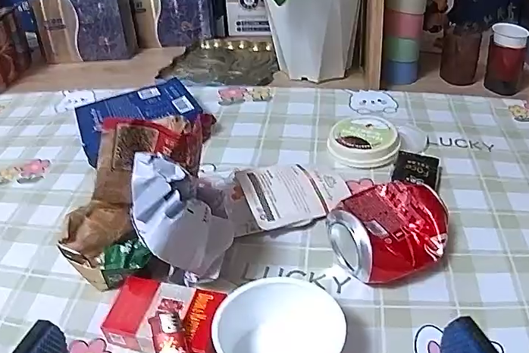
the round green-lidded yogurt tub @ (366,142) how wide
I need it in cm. Approximately 8.5 centimeters
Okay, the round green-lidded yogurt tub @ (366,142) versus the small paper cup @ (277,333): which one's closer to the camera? The small paper cup
